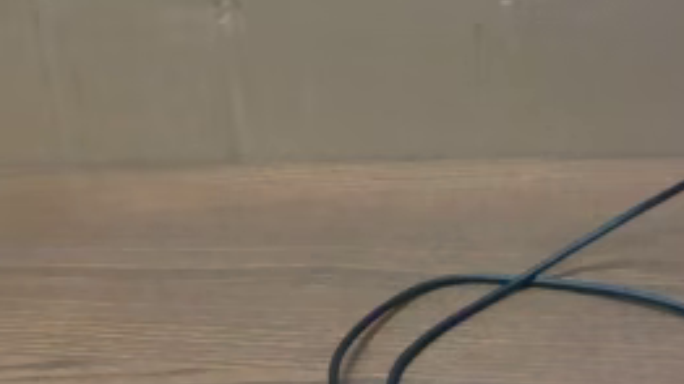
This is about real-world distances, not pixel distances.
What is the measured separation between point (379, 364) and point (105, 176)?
319mm

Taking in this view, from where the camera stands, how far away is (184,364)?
0.425 meters

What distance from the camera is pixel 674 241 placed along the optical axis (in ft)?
1.687

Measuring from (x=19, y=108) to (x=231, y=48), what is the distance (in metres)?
0.187

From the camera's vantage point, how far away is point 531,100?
61.3 centimetres

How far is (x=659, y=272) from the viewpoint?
483 mm

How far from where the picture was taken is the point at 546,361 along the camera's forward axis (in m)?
0.417

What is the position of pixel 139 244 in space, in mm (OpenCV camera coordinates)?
(-133, 34, 542)

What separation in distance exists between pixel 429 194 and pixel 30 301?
269 millimetres

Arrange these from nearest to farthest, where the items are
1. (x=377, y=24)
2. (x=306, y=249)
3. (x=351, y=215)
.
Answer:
(x=306, y=249)
(x=351, y=215)
(x=377, y=24)

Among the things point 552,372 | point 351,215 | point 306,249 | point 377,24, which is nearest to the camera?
point 552,372

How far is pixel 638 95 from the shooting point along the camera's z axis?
0.604m

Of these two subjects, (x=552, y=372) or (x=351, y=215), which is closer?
(x=552, y=372)

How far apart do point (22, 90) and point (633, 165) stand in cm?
45.5

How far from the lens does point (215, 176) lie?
0.632 metres

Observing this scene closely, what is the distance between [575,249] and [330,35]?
0.738ft

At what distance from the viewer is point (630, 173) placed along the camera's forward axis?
0.595 meters

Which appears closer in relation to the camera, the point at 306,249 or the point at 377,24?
the point at 306,249

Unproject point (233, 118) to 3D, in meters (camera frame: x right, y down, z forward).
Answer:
(-0.084, -0.056, 0.643)

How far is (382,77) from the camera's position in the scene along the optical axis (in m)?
0.618

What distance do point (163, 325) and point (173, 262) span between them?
0.070 metres

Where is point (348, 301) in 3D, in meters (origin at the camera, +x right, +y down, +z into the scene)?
(0.002, 0.060, 0.470)
